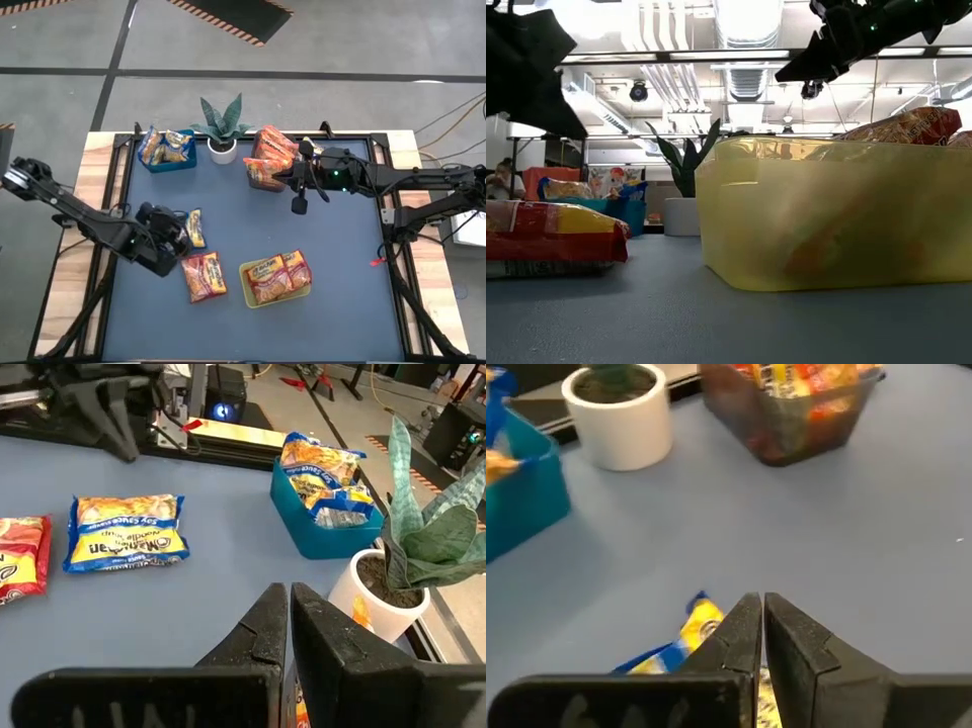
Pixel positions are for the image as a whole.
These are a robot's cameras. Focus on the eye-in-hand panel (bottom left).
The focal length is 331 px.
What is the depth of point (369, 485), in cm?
251.3
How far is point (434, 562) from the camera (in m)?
0.318
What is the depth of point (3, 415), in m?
0.277
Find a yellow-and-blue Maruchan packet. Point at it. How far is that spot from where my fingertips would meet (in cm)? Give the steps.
Where the fingertips would meet: pixel (296, 600), depth ≈ 10.9 cm
Yellow-and-blue Maruchan packet: pixel (126, 532), depth ≈ 38.8 cm
Forward = object depth - fingertip depth = 38.8 - 10.9 = 27.9 cm
Right of the fingertips ≈ -17.3 cm
Down from the fingertips ≈ -3.3 cm
Distance = sqrt(forward^2 + right^2 + down^2) = sqrt(27.9^2 + (-17.3)^2 + (-3.3)^2) = 33.0 cm
